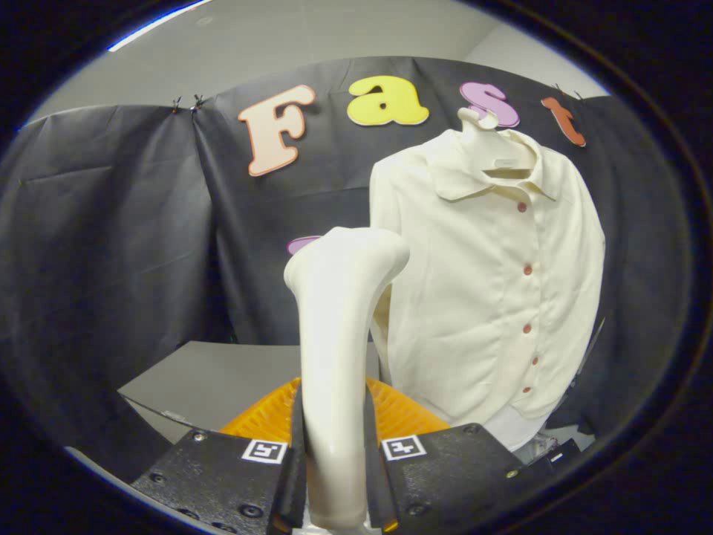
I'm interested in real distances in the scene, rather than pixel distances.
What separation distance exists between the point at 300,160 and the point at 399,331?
567 millimetres

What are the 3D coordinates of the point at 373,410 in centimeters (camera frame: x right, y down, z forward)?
(0.9, 7.4, 9.3)

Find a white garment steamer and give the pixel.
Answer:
(337, 311)

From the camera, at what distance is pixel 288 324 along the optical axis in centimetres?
75.3

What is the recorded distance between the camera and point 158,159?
0.493 metres

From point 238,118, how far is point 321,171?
376mm

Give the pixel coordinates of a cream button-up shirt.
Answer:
[495, 282]

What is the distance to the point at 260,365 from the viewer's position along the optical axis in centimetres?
44.0

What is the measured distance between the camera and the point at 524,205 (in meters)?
0.272

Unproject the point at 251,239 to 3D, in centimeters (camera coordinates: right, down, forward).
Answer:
(-31.6, -10.0, 68.3)

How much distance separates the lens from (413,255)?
1.005ft

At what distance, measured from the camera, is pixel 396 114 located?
0.539m

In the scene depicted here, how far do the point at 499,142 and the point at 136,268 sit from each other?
867 millimetres

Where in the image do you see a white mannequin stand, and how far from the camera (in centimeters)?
(478, 122), 27.3 centimeters

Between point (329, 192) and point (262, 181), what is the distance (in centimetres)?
20.4

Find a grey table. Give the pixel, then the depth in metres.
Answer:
(213,380), 0.369 metres

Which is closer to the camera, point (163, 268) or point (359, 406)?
point (359, 406)

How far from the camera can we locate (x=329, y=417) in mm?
92

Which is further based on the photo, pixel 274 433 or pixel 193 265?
pixel 193 265

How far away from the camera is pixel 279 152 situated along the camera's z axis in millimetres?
594

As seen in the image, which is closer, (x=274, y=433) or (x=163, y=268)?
(x=274, y=433)
